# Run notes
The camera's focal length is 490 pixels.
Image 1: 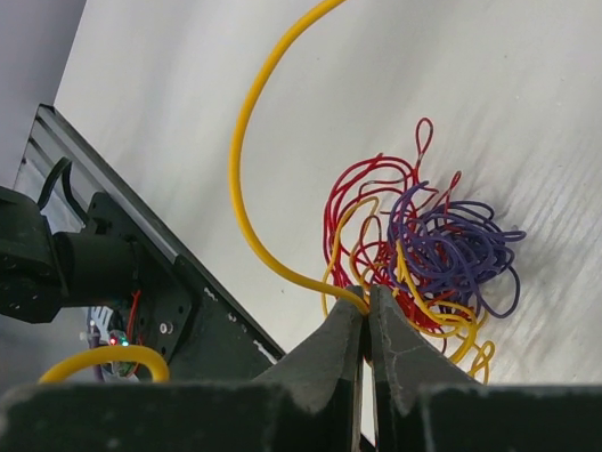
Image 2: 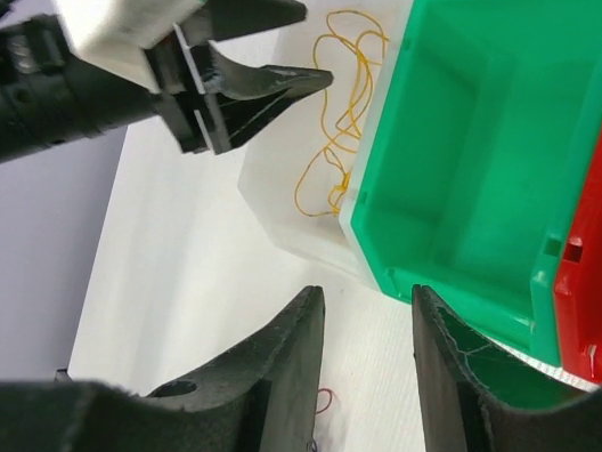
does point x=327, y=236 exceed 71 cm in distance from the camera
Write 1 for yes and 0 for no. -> 0
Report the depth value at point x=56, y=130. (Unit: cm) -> around 24.8 cm
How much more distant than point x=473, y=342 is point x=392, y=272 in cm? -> around 20.4 cm
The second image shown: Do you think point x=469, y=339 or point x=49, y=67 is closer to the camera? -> point x=469, y=339
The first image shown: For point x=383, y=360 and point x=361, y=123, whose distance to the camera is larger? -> point x=361, y=123
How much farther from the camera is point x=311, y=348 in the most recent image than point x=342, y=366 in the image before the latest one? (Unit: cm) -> 3.1 cm
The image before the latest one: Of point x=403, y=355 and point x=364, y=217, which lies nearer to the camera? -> point x=403, y=355
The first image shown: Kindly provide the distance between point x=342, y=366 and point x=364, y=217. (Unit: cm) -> around 22.1 cm
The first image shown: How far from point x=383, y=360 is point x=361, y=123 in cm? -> around 24.3 cm
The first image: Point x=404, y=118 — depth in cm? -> around 29.0 cm
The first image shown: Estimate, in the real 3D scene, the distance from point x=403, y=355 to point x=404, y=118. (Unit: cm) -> around 22.5 cm
